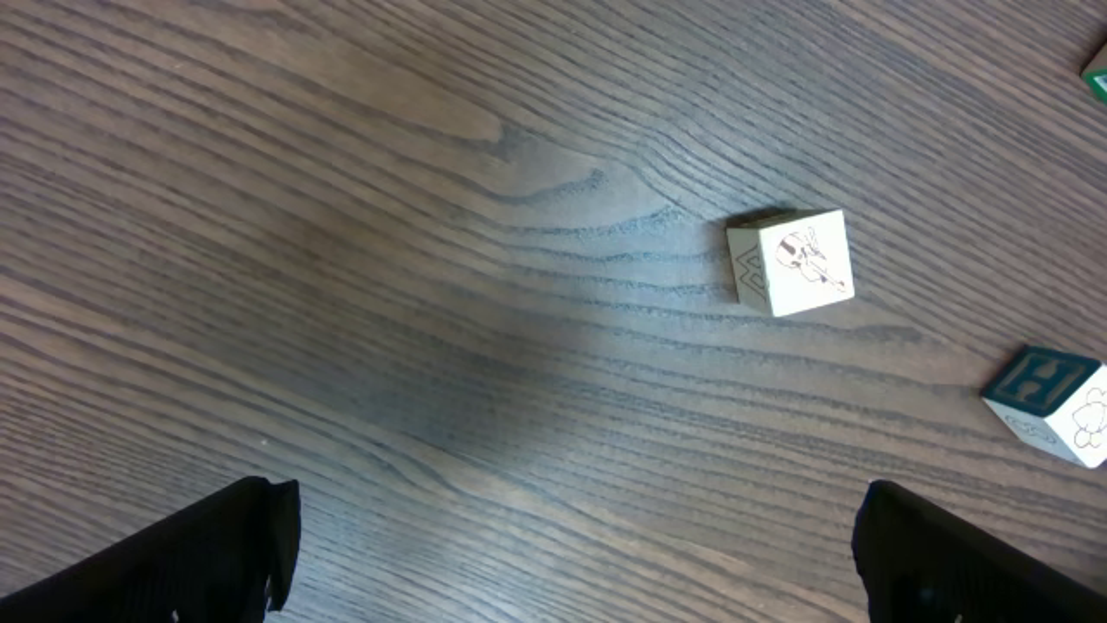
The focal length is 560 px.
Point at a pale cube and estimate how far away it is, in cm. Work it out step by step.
Location: (793, 262)
Edge pixels: (728, 271), (848, 253)
Size in pixels = √((848 - 728)² + (271 - 253)²) = 121 px
Physical size ≈ 4.2 cm
Distance from the camera = focal length × physical size / size in pixels = 560 × 4.2 / 121 = 19.4 cm
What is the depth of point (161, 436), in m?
0.21
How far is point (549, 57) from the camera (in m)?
0.20
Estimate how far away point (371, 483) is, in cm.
21.7
